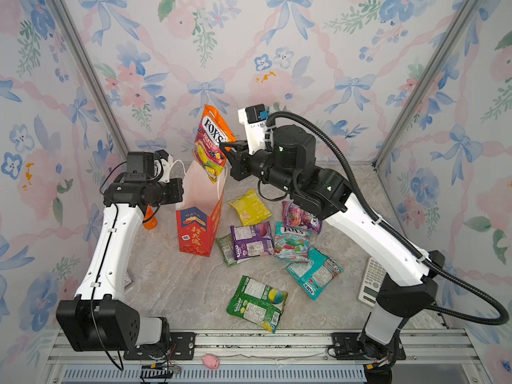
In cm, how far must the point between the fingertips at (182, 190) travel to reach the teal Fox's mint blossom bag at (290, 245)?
43.0
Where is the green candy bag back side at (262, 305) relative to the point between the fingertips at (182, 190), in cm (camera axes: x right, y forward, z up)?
24.4, 0.9, -35.5
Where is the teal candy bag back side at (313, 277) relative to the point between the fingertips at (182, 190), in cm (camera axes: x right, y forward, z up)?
42.0, 6.6, -28.9
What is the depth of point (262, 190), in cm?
113.2
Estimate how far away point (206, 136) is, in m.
0.620
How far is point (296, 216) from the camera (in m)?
0.990
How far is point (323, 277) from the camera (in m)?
0.857
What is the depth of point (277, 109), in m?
1.058
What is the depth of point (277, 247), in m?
0.927
